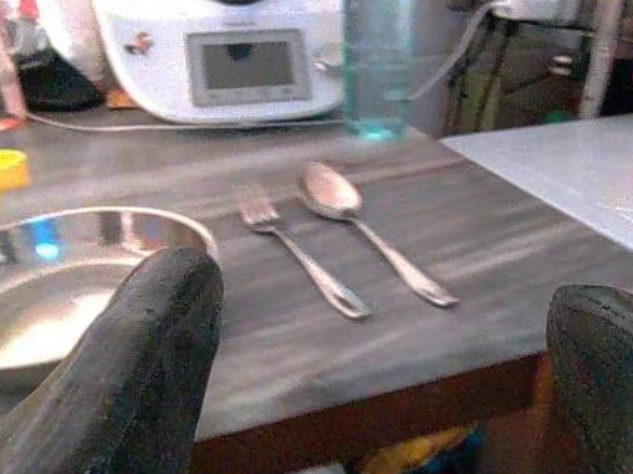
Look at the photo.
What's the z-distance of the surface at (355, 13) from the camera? About 56.8 centimeters.
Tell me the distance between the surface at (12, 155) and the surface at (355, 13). About 32.9 centimeters.
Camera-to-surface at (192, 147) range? About 60.6 centimeters.
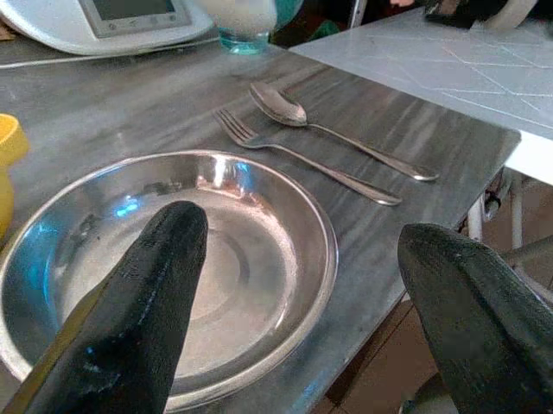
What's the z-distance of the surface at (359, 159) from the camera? About 30.3 centimeters.
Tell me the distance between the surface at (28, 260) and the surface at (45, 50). About 38.4 centimeters.
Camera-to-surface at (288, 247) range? About 20.9 centimeters.
